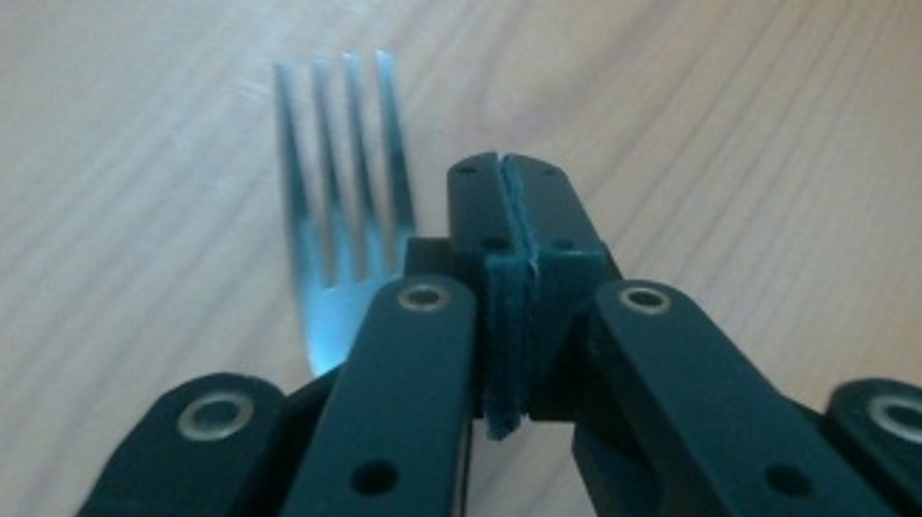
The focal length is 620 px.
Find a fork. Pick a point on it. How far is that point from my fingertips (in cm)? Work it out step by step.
Where the fingertips would meet: pixel (485, 239), depth ≈ 10.8 cm
Fork: pixel (346, 255), depth ≈ 11.4 cm
Ahead = object depth − fingertip depth = 11.4 − 10.8 = 0.6 cm
Right of the fingertips ≈ -2.6 cm
Down from the fingertips ≈ 0.3 cm
Total distance = √(ahead² + right² + down²) = √(0.6² + (-2.6)² + 0.3²) = 2.7 cm
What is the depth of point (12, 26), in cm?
10.6
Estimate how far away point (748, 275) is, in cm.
13.4
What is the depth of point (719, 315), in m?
0.131
